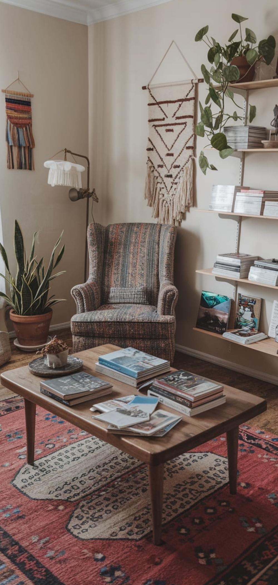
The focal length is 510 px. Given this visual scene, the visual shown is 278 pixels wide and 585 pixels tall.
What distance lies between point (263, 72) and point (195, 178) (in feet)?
2.90

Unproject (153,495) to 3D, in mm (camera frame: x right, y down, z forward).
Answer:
(50, 698, 1751)

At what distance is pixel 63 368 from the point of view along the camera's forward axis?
2.29 metres

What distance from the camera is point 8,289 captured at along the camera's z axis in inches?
167

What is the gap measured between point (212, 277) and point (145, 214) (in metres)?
0.84

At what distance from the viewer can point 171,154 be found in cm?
385

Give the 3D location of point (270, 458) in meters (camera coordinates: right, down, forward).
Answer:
(0.64, 0.80, 2.47)

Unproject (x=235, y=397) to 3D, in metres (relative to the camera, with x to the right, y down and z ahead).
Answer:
(0.40, 0.43, 2.10)

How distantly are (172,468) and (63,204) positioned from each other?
2770 mm

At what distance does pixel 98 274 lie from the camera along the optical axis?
3885 mm

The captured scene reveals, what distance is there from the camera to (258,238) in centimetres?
337

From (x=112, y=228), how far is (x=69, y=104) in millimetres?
1213

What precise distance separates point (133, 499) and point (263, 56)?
250cm

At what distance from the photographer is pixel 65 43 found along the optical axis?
423cm

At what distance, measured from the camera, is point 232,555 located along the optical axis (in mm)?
1815

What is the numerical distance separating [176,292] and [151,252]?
1.90 ft

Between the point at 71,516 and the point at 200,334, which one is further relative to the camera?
the point at 200,334

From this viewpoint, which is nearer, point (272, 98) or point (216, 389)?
point (216, 389)

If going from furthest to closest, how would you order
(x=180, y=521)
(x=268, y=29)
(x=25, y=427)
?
1. (x=268, y=29)
2. (x=25, y=427)
3. (x=180, y=521)

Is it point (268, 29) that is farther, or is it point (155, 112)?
point (155, 112)

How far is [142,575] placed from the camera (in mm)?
1720

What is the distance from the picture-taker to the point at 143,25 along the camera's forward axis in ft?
12.9

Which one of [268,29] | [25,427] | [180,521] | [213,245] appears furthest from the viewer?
[213,245]
